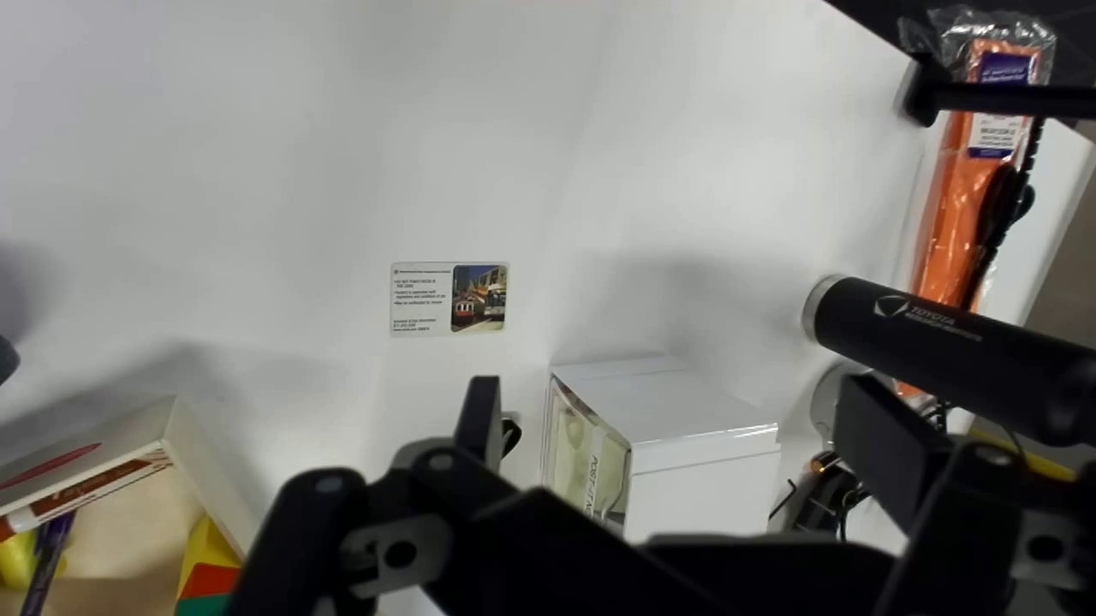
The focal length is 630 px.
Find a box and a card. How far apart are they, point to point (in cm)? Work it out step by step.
Box: pixel (205, 488), depth ≈ 38.0 cm
Card: pixel (450, 298), depth ≈ 44.6 cm
Offset across the image ≈ 18.0 cm
Depth offset = 44.6 - 38.0 = 6.6 cm
Straight-line distance = √(offset across the image² + depth offset²) = √(18.0² + 6.6²) = 19.2 cm
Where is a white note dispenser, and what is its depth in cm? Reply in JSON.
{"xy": [676, 429], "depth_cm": 40.1}
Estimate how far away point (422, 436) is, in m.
0.473
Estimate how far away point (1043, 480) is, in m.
0.115
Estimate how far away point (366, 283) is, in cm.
42.0
